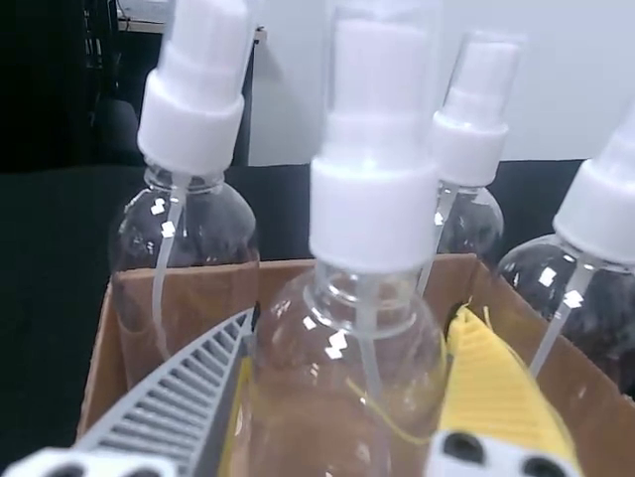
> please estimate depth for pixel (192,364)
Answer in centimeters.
9.8 centimeters.
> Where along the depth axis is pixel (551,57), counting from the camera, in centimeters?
78.8 centimeters.
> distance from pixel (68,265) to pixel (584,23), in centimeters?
82.7 centimeters.
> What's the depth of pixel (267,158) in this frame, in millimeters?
1993 millimeters.
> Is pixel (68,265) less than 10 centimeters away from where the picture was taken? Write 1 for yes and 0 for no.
0
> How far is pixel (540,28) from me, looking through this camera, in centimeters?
80.5 centimeters.
